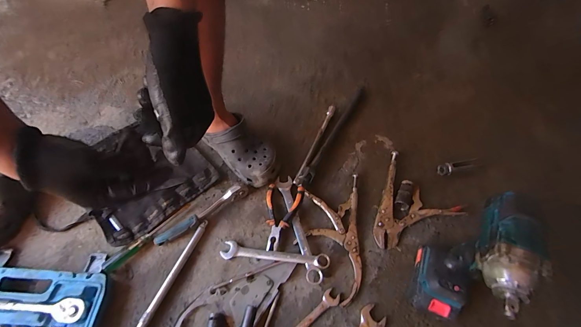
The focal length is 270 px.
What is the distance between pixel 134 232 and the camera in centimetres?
53.4

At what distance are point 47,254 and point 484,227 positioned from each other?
0.736 metres

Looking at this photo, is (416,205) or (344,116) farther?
(344,116)

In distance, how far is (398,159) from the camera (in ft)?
2.112

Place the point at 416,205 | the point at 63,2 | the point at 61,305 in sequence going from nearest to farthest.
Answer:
the point at 61,305, the point at 416,205, the point at 63,2

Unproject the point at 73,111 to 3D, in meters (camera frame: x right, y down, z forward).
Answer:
(-0.565, -0.135, 0.708)

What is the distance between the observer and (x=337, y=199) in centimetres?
59.6

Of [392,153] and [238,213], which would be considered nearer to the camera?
[238,213]

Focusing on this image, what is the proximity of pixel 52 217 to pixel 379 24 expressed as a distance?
3.776 ft

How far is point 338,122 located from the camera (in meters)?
0.691

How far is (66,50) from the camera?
0.827m

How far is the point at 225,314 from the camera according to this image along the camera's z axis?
1.516 feet

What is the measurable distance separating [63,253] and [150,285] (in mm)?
185

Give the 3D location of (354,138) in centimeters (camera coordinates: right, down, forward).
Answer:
(15.9, -6.2, 67.5)

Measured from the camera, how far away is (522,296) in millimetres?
291

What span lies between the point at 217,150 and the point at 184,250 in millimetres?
220

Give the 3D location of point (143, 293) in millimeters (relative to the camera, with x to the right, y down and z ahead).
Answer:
(-263, 231, 486)

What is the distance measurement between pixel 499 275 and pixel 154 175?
41.8 centimetres

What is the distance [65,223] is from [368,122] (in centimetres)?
71.3

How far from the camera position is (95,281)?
468 millimetres

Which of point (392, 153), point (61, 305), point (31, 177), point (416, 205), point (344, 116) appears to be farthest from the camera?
point (344, 116)

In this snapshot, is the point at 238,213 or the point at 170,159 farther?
the point at 238,213

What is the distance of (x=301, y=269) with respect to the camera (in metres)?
0.507
